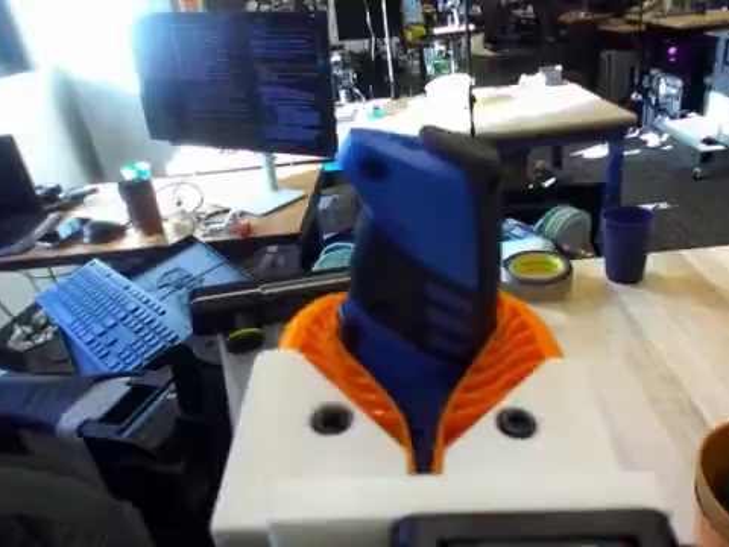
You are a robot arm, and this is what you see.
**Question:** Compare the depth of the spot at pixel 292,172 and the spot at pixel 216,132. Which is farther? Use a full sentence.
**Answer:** Given the spot at pixel 292,172 and the spot at pixel 216,132, the farther one from the lens is the spot at pixel 292,172.

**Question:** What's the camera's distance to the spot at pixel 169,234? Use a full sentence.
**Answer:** Along the camera's viewing axis, the spot at pixel 169,234 is 1.43 m out.

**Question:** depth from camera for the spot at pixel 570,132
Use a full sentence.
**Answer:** The distance from the camera to the spot at pixel 570,132 is 2.16 m.

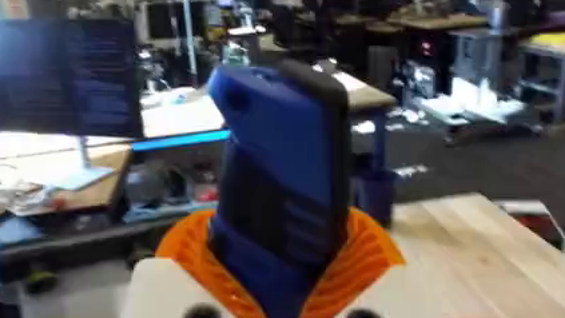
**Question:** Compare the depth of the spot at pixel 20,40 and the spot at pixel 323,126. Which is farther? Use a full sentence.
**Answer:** Given the spot at pixel 20,40 and the spot at pixel 323,126, the farther one from the lens is the spot at pixel 20,40.

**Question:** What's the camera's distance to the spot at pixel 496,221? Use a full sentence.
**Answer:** Along the camera's viewing axis, the spot at pixel 496,221 is 0.91 m out.

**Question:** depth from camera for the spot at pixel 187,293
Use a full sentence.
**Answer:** The distance from the camera to the spot at pixel 187,293 is 0.12 m.

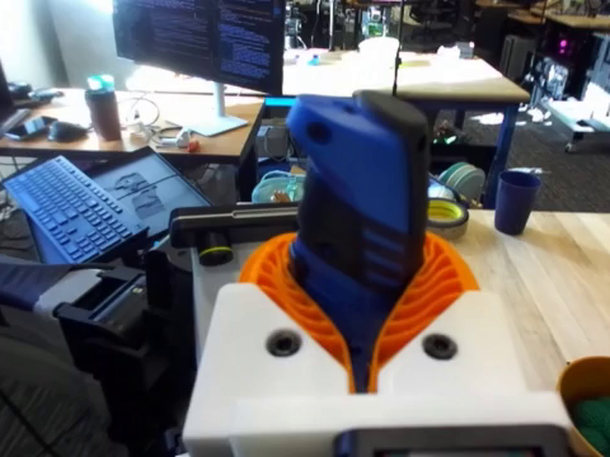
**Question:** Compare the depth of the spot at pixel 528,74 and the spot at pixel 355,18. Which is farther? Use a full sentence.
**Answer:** Given the spot at pixel 528,74 and the spot at pixel 355,18, the farther one from the lens is the spot at pixel 528,74.

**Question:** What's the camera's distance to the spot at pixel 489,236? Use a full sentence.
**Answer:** Along the camera's viewing axis, the spot at pixel 489,236 is 0.82 m out.

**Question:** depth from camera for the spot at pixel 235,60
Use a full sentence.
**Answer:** The distance from the camera to the spot at pixel 235,60 is 1.40 m.

